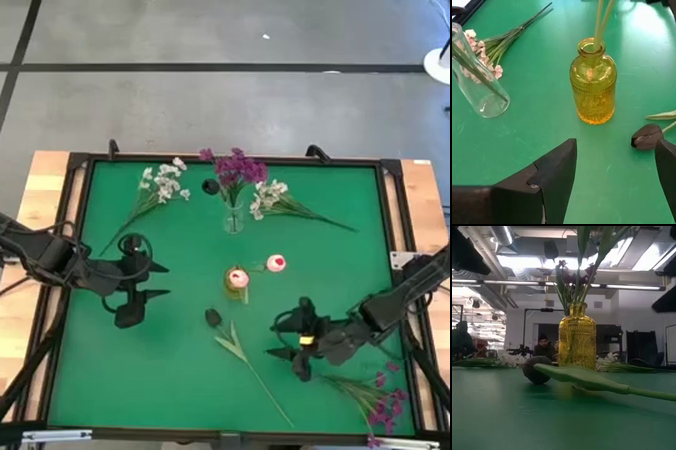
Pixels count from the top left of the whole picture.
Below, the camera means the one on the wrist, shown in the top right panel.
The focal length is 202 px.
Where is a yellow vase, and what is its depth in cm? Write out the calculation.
Location: (592, 82)
Edge pixels: (570, 81), (615, 81)
Span in the image = 615 - 570 = 45 px
Actual span ≈ 5.8 cm
Depth = focal length * actual span / span in the image = 202 * 5.8 / 45 = 26.0 cm
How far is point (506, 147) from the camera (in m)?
0.305
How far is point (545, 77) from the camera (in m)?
0.389
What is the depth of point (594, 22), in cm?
49.2
